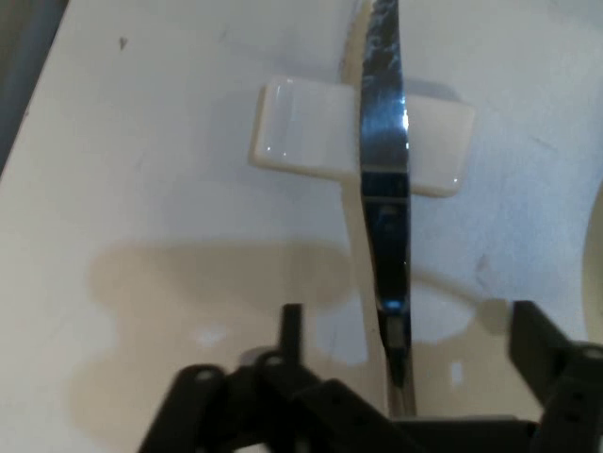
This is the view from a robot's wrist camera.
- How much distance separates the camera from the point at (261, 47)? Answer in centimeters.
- 22.2 centimeters from the camera.
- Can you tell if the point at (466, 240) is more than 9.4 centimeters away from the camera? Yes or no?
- yes
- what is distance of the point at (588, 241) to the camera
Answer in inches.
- I'd say 8.2 inches.
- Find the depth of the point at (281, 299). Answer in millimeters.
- The depth is 216 millimeters.
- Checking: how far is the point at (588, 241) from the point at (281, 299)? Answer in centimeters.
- I get 11.4 centimeters.
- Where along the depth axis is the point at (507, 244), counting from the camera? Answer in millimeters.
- About 211 millimeters.
